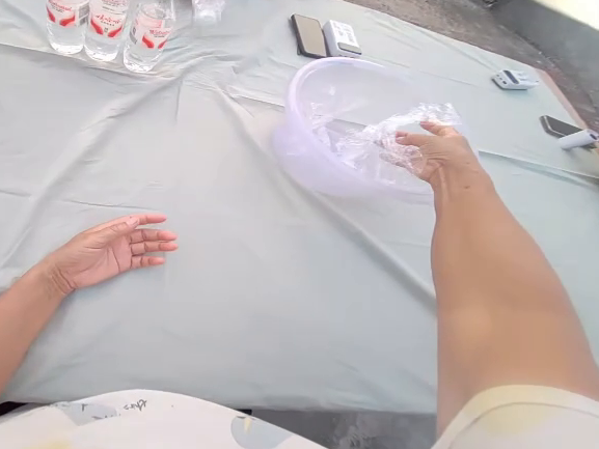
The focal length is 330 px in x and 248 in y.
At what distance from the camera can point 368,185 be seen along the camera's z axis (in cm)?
65.6

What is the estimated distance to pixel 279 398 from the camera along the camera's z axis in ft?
1.492

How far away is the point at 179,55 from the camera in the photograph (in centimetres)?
54.3

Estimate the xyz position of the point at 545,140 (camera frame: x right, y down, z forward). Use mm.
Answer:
(624, -322, 1231)

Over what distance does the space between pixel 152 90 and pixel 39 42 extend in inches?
8.45

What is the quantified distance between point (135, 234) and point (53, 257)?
10.3 centimetres

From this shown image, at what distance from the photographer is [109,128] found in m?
0.408

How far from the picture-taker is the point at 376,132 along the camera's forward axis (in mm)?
581

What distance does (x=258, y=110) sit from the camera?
611mm

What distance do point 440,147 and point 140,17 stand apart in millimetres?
462

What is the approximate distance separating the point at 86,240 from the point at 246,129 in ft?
1.263

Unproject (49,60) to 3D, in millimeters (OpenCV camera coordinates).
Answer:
(-368, -339, 388)

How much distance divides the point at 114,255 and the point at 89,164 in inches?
6.70

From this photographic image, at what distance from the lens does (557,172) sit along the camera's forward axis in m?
1.164

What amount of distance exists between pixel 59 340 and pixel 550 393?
36.4cm

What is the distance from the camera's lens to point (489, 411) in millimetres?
273

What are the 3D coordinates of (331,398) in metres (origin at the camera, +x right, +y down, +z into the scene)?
(0.026, 0.280, 0.499)

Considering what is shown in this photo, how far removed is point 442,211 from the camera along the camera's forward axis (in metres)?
0.474
